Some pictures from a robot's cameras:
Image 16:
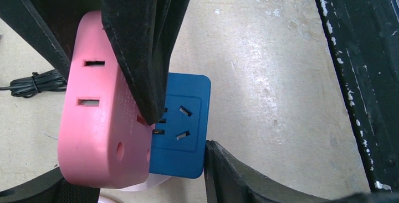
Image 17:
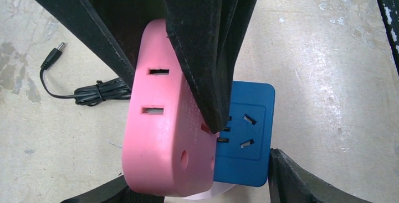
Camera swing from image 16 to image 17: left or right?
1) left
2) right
1

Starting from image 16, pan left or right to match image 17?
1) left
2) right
1

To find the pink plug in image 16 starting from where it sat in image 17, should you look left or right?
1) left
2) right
1

